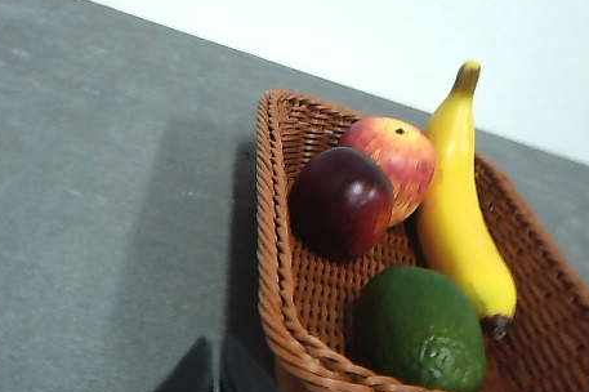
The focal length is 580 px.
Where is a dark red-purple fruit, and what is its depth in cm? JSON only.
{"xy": [340, 200], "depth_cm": 34.0}
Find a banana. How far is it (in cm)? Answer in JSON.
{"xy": [455, 239], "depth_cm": 36.9}
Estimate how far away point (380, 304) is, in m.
0.28
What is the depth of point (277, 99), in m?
0.43
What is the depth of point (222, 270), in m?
0.34
